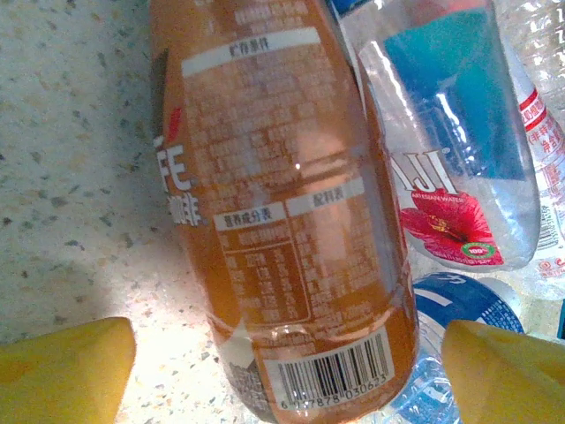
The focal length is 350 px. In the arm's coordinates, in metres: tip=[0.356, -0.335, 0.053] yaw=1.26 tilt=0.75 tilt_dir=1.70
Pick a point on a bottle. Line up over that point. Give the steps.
Bottle: at (277, 180)
Where the gripper would land: (287, 337)
Error right in the image ~ -0.013 m
Error up in the image ~ 0.045 m
Image right, in the arm's axes = (cos(yaw), sin(yaw)) = (cos(1.26), sin(1.26)) = (0.306, 0.952)
Image up, in the arm's axes = (-sin(yaw), cos(yaw)) = (-0.952, 0.306)
Move = error right * image right + error up * image up = -0.013 * (0.306, 0.952) + 0.045 * (-0.952, 0.306) = (-0.047, 0.001) m
New position = tip + move = (0.356, -0.335) + (-0.047, 0.001) = (0.309, -0.334) m
Distance to move = sqrt((-0.047)**2 + 0.001**2) = 0.047 m
Lined up already (within 0.02 m)? 0.047 >= 0.02, so no
